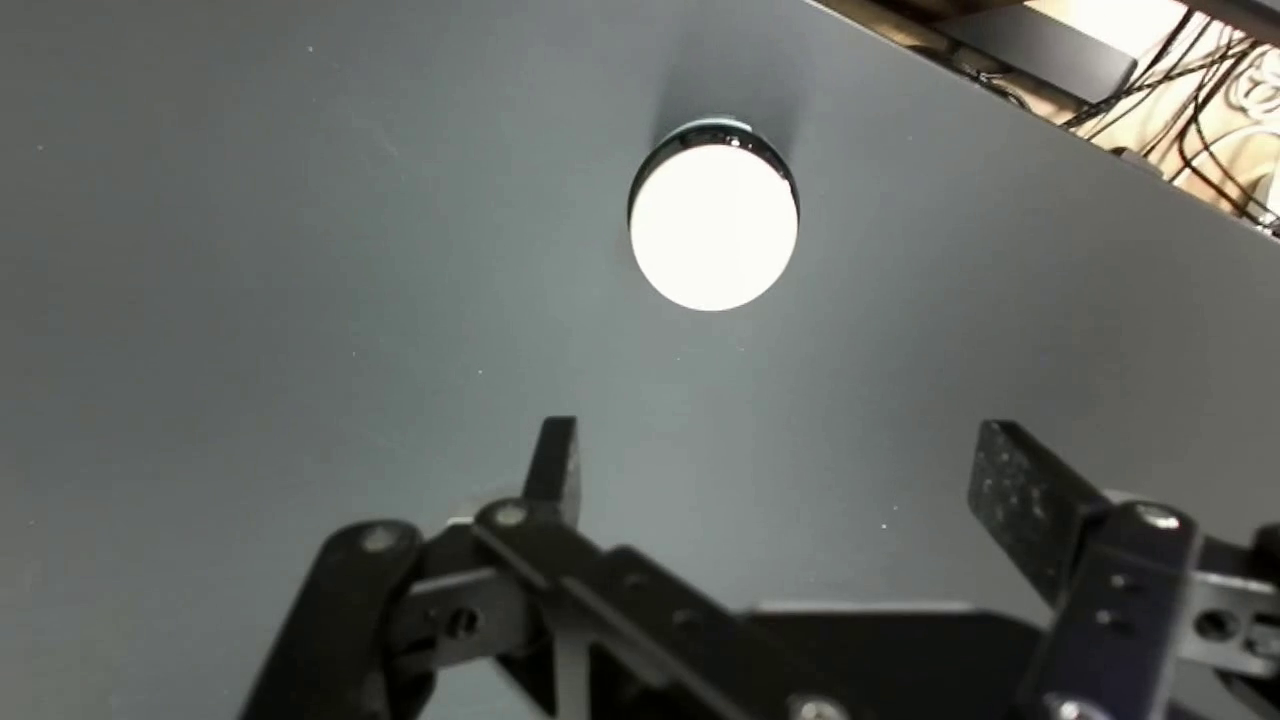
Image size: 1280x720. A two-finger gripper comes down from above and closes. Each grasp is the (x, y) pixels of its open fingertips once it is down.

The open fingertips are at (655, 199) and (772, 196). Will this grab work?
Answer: No

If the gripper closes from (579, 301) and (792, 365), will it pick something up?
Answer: No

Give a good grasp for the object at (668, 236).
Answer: [[612, 208], [820, 221]]

